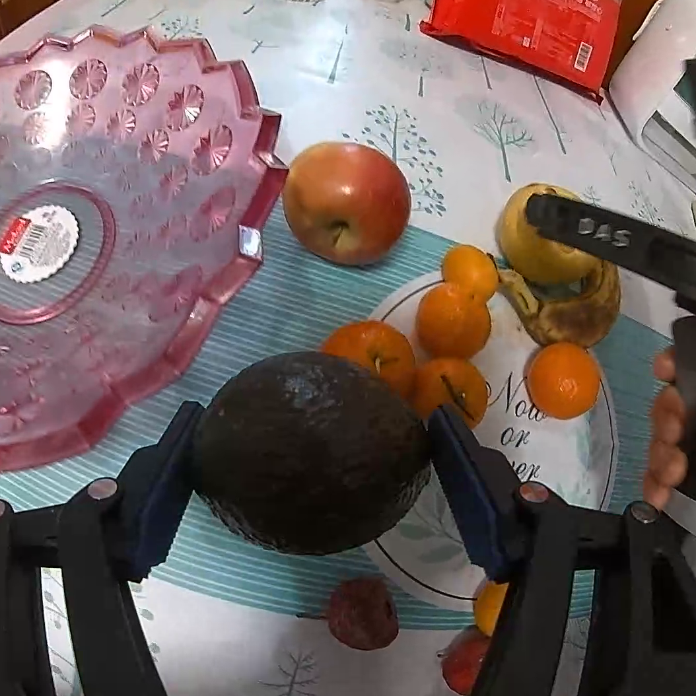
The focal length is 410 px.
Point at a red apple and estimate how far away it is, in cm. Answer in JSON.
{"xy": [346, 203], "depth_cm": 18.4}
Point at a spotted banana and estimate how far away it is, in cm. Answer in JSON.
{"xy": [580, 312], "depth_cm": 21.5}
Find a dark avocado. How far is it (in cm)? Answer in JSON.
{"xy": [313, 453], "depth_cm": 8.8}
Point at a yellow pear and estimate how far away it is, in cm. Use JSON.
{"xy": [527, 255], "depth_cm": 22.6}
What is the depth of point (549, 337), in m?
0.215
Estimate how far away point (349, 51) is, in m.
0.343
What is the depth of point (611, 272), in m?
0.237
